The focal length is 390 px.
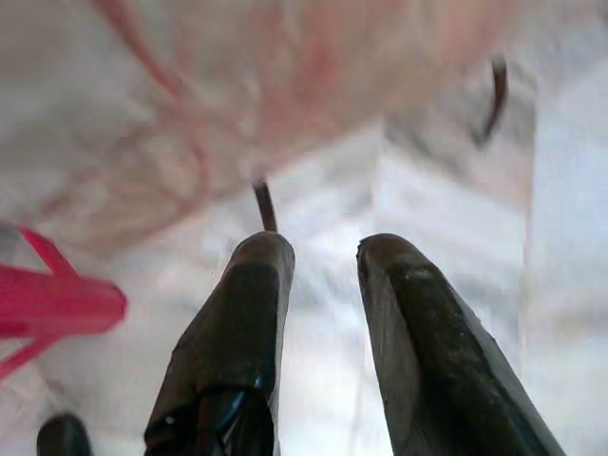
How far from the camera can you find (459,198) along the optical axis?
752mm

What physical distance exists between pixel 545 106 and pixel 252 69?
0.819 metres

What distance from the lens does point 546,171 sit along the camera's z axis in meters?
0.804

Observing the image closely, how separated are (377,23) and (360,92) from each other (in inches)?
4.10

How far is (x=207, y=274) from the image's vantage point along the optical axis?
66.8cm

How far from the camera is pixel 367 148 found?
0.743 m

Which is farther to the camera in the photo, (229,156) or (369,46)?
(229,156)

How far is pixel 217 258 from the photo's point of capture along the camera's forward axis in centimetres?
67.3

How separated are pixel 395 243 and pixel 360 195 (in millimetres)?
643

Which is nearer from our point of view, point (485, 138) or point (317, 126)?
point (317, 126)

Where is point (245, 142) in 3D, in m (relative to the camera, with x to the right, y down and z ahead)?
(-0.055, -0.078, 0.363)

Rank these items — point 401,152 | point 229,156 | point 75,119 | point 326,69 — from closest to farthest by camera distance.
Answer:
point 75,119 → point 326,69 → point 229,156 → point 401,152

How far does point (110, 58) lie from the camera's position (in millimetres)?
192

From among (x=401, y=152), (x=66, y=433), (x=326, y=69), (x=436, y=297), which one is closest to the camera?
(x=436, y=297)

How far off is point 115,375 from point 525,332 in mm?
733

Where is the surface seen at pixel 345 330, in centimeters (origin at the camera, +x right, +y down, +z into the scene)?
(7.2, 18.4, 67.1)

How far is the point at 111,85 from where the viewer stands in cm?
20.9

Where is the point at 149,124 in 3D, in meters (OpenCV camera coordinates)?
(-0.105, -0.068, 0.259)

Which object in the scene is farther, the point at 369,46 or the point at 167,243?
the point at 167,243

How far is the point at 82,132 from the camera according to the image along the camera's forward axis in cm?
23.1

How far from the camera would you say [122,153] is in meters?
0.272

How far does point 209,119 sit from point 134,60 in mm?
94

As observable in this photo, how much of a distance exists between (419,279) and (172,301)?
0.646m
